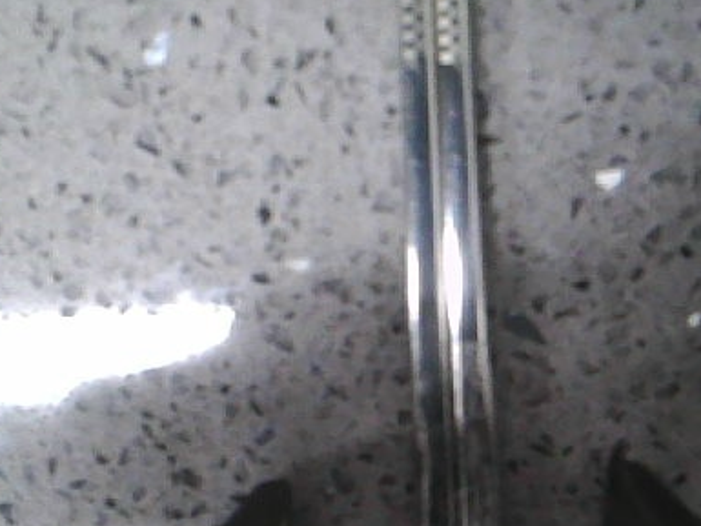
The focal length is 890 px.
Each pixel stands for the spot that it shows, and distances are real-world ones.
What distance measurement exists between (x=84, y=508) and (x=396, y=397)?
0.147 feet

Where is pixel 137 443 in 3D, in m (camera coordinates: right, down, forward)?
(-0.028, 0.024, 0.122)

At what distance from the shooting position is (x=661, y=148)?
0.362ft

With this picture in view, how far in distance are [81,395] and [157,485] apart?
1.6 cm

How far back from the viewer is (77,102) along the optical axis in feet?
0.376

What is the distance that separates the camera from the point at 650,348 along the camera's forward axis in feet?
0.377

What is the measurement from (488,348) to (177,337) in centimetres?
4.1

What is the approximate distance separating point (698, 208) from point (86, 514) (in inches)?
3.56

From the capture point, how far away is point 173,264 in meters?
0.118

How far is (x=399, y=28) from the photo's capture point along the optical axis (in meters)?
0.110

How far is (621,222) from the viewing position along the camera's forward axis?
0.368 ft

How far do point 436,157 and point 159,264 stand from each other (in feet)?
0.124

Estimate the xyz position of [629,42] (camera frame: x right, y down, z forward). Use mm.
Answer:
(34, -27, 108)

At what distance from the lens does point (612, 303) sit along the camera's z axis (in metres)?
0.114

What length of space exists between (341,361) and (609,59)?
0.168ft

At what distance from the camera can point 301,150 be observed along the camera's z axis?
0.373 ft

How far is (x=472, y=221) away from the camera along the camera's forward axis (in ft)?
0.372

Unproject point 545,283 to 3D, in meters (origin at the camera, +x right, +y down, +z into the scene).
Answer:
(0.025, 0.003, 0.114)
